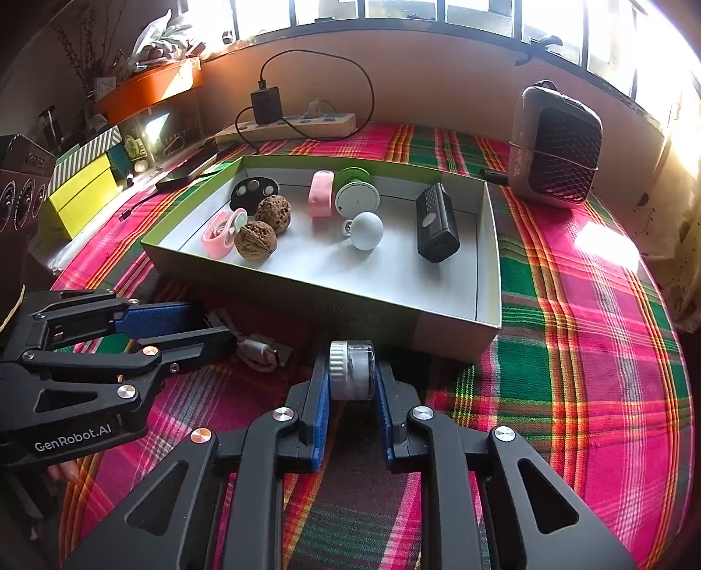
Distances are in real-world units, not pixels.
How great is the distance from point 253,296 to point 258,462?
0.350ft

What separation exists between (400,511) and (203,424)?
104 mm

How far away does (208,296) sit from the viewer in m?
0.168

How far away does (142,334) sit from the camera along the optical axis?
117 mm

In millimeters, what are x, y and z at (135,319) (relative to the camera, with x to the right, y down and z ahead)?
(-115, 14, 112)

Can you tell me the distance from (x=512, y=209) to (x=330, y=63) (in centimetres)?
42.3

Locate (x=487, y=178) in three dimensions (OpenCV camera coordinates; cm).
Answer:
(16.5, -13.7, 26.8)

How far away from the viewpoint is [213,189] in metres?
0.221

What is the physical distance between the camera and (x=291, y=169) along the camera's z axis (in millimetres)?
240

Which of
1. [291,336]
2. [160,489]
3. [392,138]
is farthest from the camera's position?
[392,138]

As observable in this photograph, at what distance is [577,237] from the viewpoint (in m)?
0.201

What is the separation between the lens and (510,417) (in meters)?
0.108

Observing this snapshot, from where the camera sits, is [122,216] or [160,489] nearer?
[160,489]

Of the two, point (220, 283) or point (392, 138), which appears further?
point (392, 138)

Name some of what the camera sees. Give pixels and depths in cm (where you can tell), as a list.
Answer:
- green box [455, 338]: 11.7 cm
- black charger [267, 105]: 36.4 cm
- coiled white USB cable [258, 347]
- black remote [436, 224]: 16.5 cm
- small white jar [352, 371]: 10.4 cm

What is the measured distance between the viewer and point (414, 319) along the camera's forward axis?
11.6 cm

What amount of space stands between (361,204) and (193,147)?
50.7cm

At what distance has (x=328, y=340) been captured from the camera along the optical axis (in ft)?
0.472
